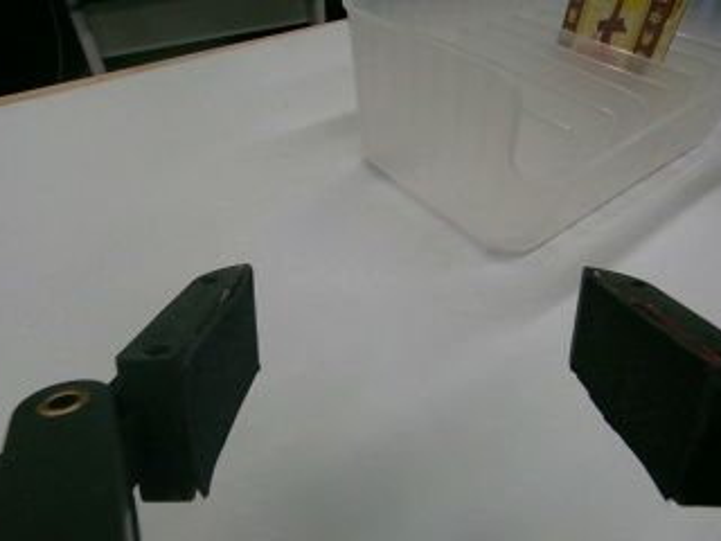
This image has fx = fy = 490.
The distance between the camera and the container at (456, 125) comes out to 22 cm.
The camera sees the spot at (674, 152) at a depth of 30 cm.
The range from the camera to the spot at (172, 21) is 160 cm.
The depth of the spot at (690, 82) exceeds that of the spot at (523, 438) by 11 cm.
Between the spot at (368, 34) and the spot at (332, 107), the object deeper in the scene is the spot at (332, 107).
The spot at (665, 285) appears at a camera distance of 23 cm.
